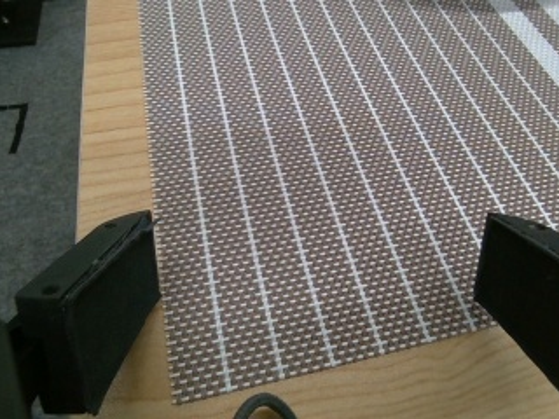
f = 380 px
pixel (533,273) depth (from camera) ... 7.2 centimeters
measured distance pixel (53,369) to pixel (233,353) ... 4.4 centimeters
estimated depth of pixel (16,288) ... 72.2 centimeters
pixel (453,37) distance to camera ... 15.6 centimeters
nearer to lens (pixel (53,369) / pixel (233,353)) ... pixel (53,369)
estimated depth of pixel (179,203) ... 11.5 centimeters
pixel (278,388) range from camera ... 9.2 centimeters
